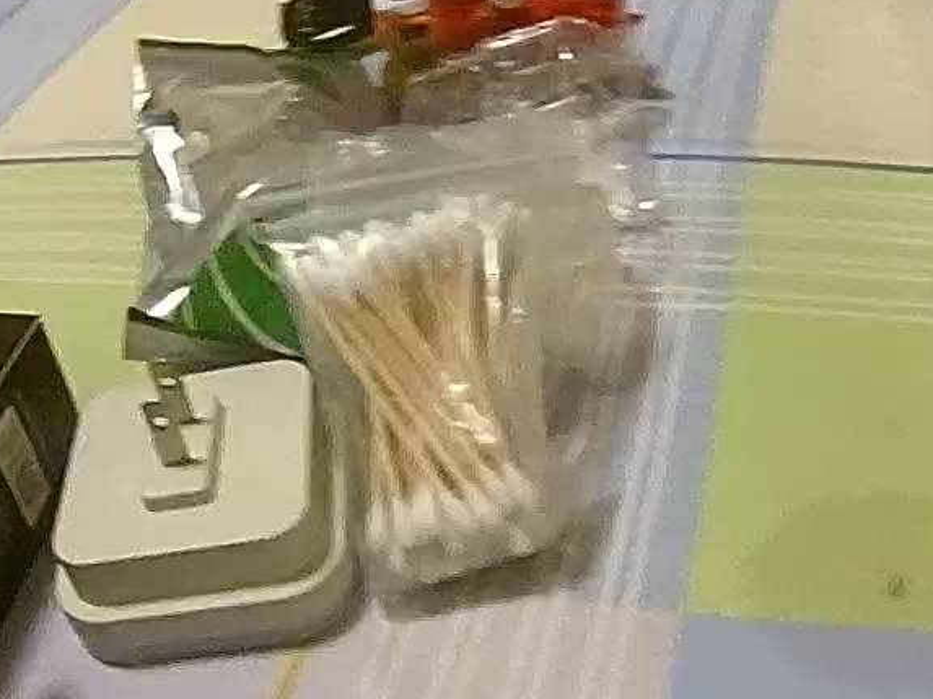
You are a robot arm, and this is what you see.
Operator: At what distance from the camera does the white plug seen at column 202, row 536 appear?
Robot: 234 mm
Operator: Confirm or deny: the white plug seen at column 202, row 536 is wider than 40 mm.
Robot: yes
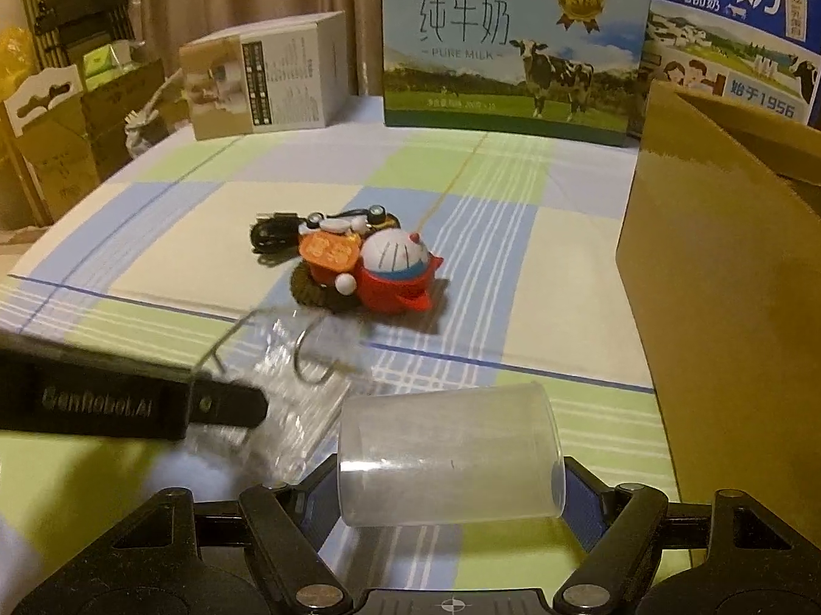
Operator: At what distance from the camera does the cardboard box seen at column 269, row 76 appear?
Robot: 410 mm
Operator: Confirm or deny: the frosted plastic cup is wider than 18 mm.
Robot: yes
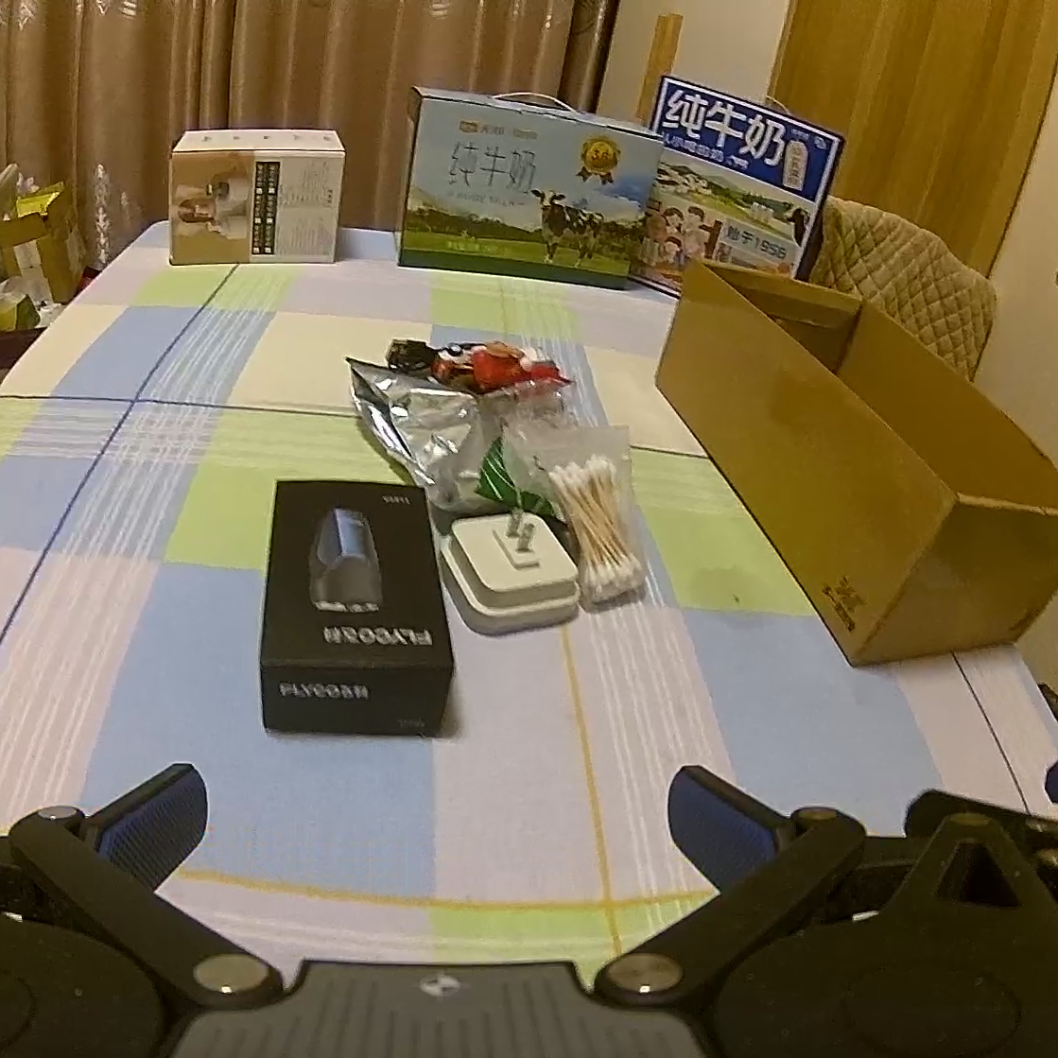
Operator: At what distance from the camera does the black shaver box appear?
Robot: 276 mm
Operator: Confirm or deny: the black shaver box is wider than 60 mm.
Robot: yes
